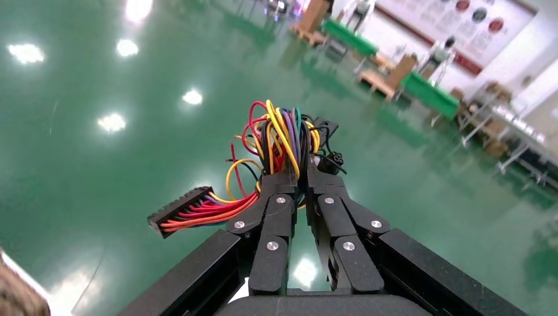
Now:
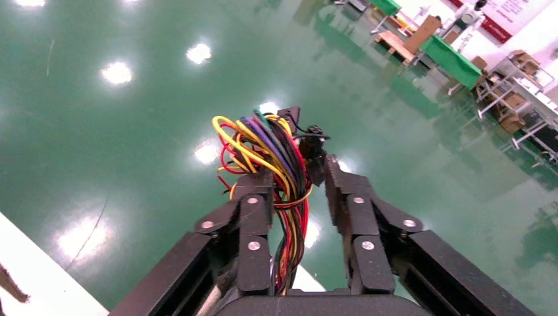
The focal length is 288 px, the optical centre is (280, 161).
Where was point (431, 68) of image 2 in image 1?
[413, 102]
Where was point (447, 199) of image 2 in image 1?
[440, 227]
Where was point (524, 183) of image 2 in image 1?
[516, 206]
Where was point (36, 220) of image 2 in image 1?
[36, 273]
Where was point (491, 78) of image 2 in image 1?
[470, 107]
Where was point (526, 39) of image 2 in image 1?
[496, 71]
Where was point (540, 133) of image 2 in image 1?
[525, 155]
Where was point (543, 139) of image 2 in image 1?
[528, 161]
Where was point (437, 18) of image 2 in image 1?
[413, 55]
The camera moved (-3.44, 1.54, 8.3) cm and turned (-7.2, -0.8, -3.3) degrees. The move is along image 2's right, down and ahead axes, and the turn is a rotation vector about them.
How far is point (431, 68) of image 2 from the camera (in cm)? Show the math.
Match in image 1: (413, 102)
Lens distortion: small
Corrected for the turn = (413, 102) rotated by (7.2, 0.8, 3.3) degrees = (427, 71)
Shift in x = 427 - 431 = -4 px, too small to triangulate
Estimated depth ≈ 523.9 cm
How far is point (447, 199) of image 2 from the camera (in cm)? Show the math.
Match in image 1: (440, 227)
Lens distortion: small
Corrected for the turn = (440, 227) rotated by (7.2, 0.8, 3.3) degrees = (439, 199)
Shift in x = 439 - 447 = -8 px, too small to triangulate
Estimated depth ≈ 256.8 cm
